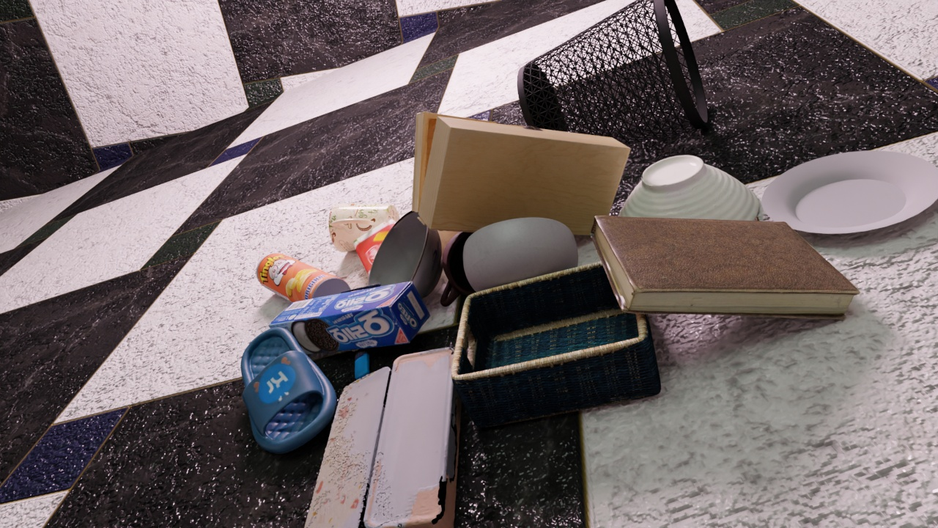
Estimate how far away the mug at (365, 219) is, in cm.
108.8
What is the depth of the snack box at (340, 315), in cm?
85.6
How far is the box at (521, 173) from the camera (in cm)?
84.9
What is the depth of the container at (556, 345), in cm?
67.3
